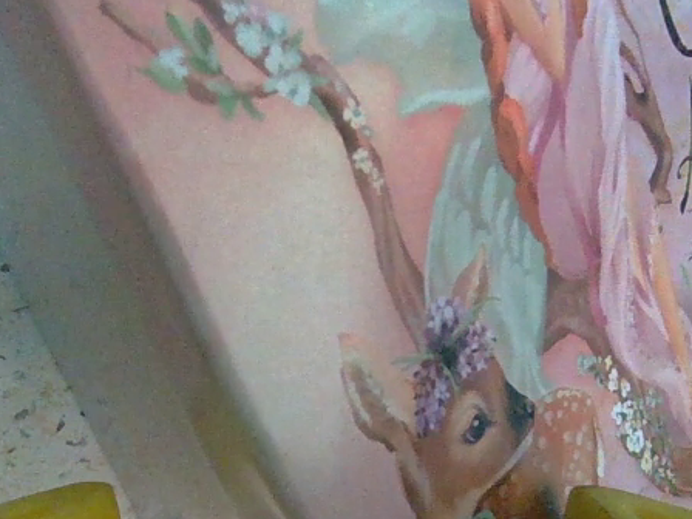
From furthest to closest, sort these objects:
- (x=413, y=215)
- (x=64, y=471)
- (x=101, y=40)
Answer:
(x=64, y=471) → (x=413, y=215) → (x=101, y=40)

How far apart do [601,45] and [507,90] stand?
32 millimetres

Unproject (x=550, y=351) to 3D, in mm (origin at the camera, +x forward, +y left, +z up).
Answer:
(92, -31, -14)

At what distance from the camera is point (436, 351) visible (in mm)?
76

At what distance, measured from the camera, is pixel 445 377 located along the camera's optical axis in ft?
0.251

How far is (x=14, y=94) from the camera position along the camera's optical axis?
7.1cm

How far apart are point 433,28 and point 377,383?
0.046 metres

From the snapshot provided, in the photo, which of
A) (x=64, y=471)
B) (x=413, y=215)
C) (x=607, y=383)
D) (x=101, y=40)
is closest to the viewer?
(x=101, y=40)

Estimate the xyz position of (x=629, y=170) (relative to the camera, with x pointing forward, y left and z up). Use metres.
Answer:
(0.114, -0.053, 0.016)

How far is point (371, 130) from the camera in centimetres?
7.2

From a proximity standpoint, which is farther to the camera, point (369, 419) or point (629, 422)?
point (629, 422)

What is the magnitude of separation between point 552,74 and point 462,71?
23 mm

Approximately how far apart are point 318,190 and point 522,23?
0.049 meters

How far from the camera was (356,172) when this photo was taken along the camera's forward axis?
2.76 inches

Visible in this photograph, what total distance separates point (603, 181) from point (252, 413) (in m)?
0.078

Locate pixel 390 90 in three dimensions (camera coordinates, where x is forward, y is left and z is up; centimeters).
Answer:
(7.5, -0.5, 2.0)

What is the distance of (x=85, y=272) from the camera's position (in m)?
0.079

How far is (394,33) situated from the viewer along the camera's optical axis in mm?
76

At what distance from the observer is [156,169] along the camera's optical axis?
56mm

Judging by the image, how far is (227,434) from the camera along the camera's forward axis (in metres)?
0.064

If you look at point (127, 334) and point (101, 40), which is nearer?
point (101, 40)

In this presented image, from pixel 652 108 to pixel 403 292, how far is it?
0.081m
